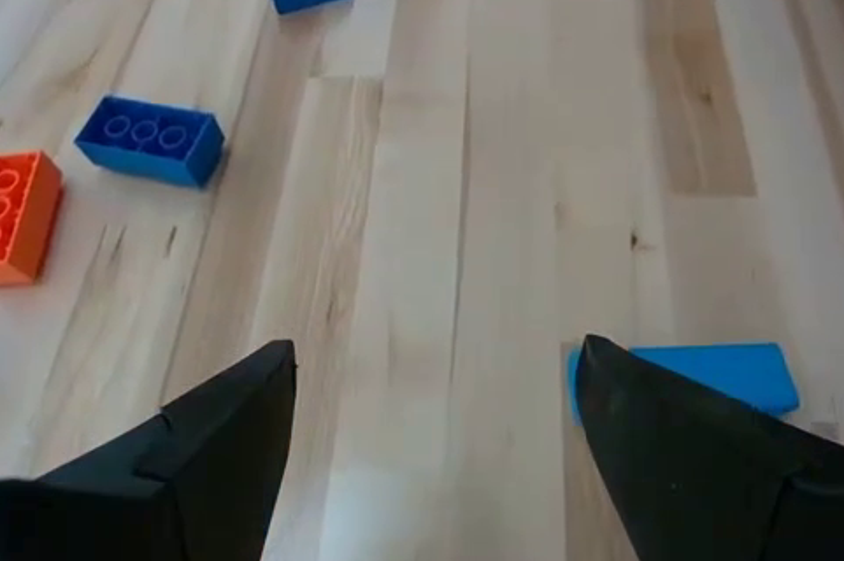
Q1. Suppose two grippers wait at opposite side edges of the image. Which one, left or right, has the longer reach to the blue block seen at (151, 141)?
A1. Right.

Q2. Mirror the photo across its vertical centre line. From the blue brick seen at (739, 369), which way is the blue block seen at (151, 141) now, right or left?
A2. Right.

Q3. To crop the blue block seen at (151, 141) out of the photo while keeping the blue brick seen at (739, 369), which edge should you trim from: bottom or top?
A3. Top.

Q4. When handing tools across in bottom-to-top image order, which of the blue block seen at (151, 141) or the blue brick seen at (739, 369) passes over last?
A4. The blue block.

